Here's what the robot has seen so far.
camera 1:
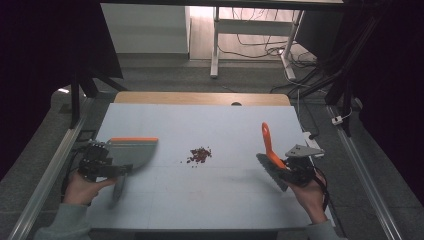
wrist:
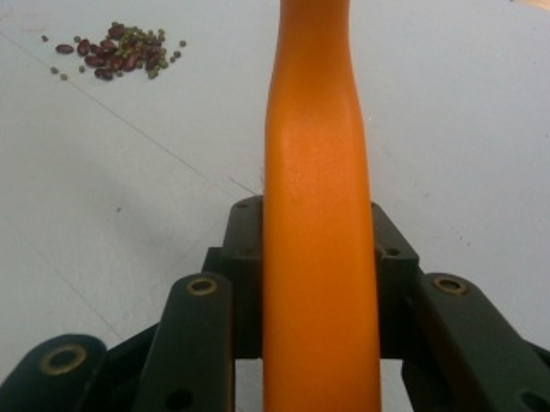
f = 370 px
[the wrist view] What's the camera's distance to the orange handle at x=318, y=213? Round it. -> 8cm.
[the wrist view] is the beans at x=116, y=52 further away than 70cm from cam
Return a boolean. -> False
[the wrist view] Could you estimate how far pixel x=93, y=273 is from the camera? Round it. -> 19cm.
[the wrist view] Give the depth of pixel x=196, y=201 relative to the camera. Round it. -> 21cm.
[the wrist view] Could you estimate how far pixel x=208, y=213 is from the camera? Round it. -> 21cm.
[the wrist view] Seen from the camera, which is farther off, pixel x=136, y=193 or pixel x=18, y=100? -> Pixel x=18, y=100.
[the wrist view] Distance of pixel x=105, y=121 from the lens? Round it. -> 25cm.
